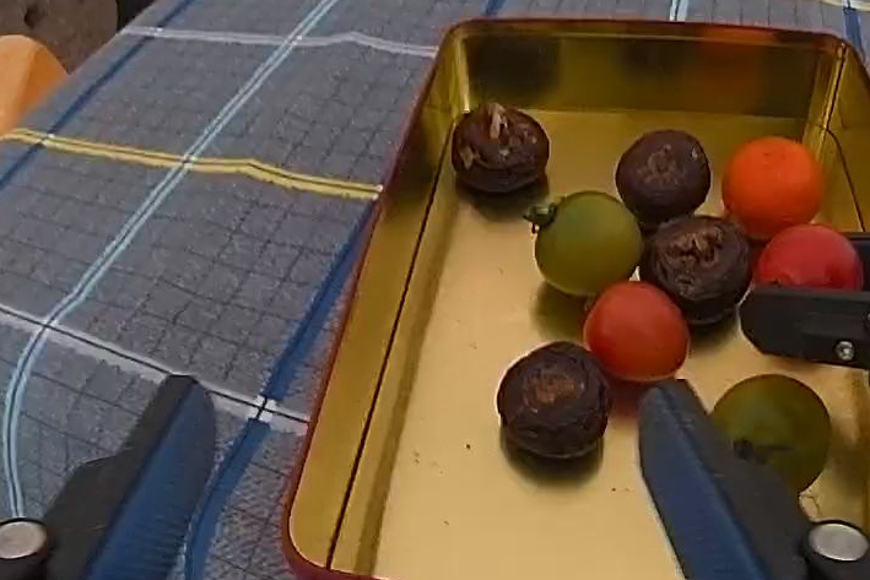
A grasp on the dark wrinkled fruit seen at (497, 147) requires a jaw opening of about 0.039 m.
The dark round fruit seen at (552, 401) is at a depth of 0.206 m.
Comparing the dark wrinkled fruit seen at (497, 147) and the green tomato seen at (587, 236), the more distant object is the dark wrinkled fruit.
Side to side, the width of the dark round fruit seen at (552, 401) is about 0.032 m.
